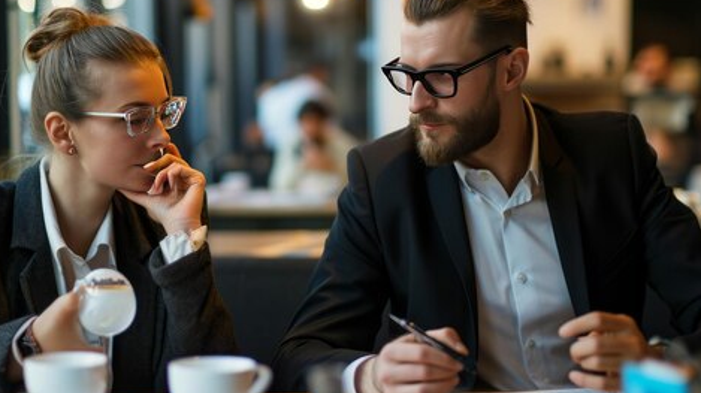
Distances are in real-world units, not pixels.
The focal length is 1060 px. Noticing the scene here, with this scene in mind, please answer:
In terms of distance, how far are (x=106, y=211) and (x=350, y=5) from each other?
32.8 ft

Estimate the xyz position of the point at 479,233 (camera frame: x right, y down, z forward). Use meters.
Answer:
(0.25, 0.07, 2.09)

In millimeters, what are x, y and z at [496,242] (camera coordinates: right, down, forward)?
(285, 90, 2076)

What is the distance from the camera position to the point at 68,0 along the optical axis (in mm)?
4530

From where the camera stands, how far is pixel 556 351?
2042 mm

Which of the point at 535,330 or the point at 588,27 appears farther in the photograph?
the point at 588,27

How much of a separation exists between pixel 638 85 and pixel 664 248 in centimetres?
575

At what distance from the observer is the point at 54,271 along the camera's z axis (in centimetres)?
191

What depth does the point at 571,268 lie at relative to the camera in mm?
2022

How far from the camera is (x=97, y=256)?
197 centimetres

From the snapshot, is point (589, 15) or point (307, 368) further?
point (589, 15)

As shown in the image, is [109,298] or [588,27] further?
[588,27]

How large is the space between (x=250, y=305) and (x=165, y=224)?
613 millimetres

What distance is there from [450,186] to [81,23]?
78cm

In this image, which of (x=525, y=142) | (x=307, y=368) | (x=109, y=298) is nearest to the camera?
(x=109, y=298)

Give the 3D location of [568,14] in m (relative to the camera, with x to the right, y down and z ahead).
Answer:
(1.60, -1.34, 7.87)

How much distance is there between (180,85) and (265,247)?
11.7 feet

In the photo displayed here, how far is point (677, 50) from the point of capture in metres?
7.77

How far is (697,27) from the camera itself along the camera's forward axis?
25.5ft

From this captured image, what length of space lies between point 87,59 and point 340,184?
5239 mm

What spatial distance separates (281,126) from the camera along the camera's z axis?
9824 millimetres

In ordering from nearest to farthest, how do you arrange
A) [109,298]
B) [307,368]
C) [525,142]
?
[109,298]
[307,368]
[525,142]

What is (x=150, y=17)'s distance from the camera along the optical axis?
21.6 ft
